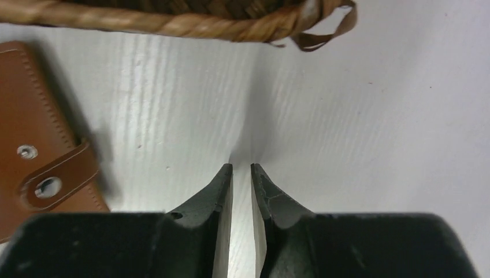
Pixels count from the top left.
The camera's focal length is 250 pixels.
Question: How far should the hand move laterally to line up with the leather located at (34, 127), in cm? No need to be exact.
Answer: left by 10 centimetres

